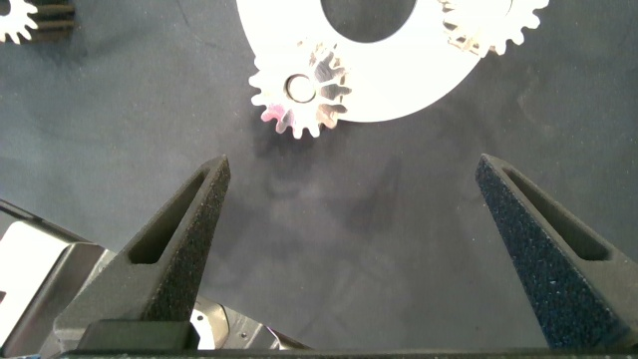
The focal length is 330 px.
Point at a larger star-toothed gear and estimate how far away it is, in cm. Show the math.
Location: (300, 78)
Endpoints: (259, 105), (345, 76)
Size in the image = √((345 − 259)² + (105 − 76)²) = 91 px
Actual size ≈ 4.4 cm
Depth = focal length × actual size ÷ size in the image = 330 × 4.4 ÷ 91 = 16.0 cm
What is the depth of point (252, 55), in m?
0.190
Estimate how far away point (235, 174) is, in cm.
23.1
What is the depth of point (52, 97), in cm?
21.6
